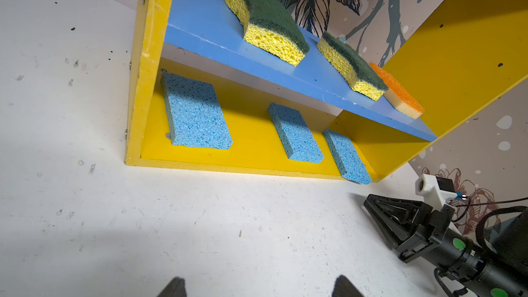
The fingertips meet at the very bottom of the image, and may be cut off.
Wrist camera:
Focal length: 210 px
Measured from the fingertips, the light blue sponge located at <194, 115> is 9.0 inches away.
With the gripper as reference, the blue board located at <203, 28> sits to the left.
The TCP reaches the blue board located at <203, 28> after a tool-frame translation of 1.5 inches to the left, 4.0 inches up and 5.0 inches forward.
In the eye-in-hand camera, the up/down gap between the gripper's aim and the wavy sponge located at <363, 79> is 2.2 inches up.
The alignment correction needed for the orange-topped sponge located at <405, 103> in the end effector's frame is 9.8 inches to the right and 0.5 inches up.
